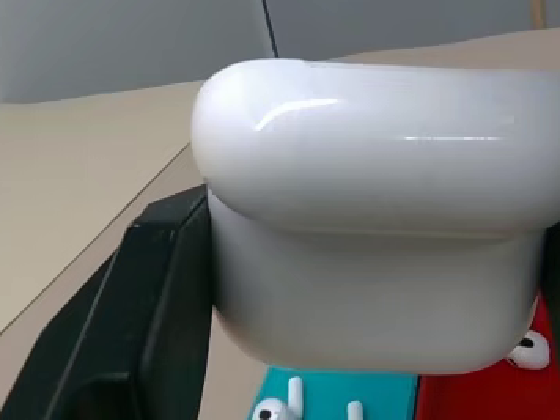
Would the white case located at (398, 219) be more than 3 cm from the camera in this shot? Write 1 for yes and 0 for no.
1

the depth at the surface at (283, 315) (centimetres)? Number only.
8.9

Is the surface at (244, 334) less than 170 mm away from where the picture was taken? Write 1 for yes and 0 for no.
1

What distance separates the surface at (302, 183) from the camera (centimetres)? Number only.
7.2

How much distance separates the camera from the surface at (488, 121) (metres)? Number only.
0.069

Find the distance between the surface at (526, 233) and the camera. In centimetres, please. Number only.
7.6

